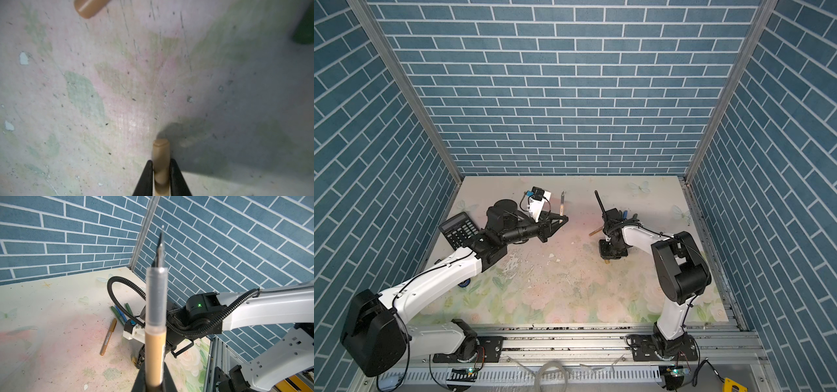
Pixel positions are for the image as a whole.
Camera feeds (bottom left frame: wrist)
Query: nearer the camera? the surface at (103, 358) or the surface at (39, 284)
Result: surface at (103, 358)
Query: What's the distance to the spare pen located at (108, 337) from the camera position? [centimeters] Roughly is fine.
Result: 38
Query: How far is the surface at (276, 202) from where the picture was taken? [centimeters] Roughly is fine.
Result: 40
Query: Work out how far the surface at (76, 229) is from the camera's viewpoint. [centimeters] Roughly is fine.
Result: 41
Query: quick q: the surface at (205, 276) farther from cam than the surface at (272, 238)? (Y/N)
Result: Y
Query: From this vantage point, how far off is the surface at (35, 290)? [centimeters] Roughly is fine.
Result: 38
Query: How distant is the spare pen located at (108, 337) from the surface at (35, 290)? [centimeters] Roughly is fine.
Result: 30
